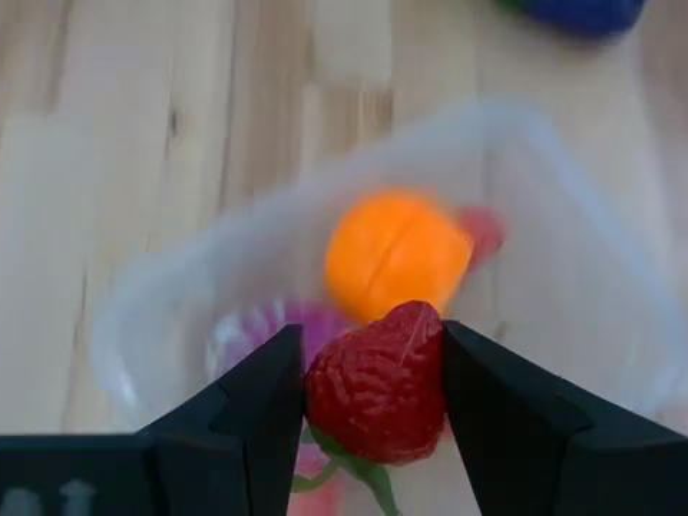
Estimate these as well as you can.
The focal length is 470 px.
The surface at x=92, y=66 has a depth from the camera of 21.2 cm.
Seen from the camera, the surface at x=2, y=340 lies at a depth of 17.6 cm.
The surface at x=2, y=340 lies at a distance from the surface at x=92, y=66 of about 12.8 cm.
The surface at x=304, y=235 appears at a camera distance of 20.5 cm.
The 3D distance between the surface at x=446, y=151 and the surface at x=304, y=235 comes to 8.1 cm.
